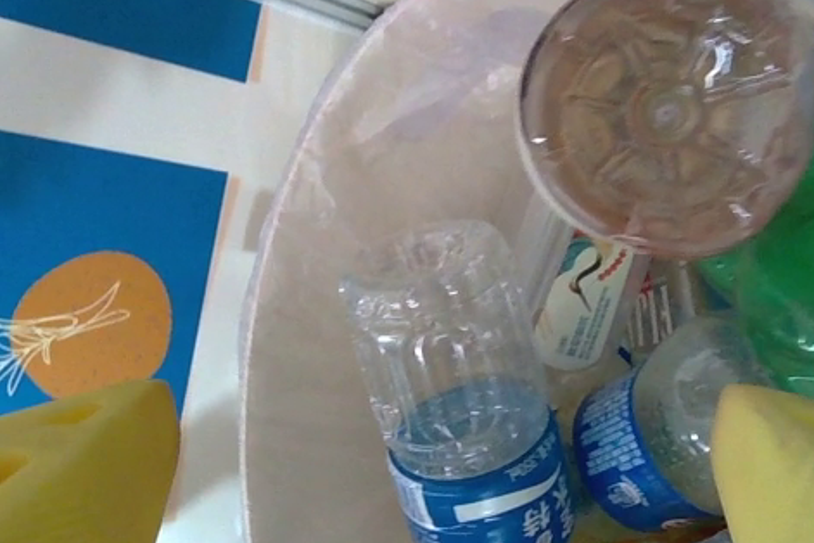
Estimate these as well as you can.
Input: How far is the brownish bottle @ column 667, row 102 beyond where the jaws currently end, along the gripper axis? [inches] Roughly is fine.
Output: Roughly 2 in.
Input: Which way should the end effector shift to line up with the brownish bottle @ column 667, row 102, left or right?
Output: Right.
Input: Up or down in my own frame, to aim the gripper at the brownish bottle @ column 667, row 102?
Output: Up.
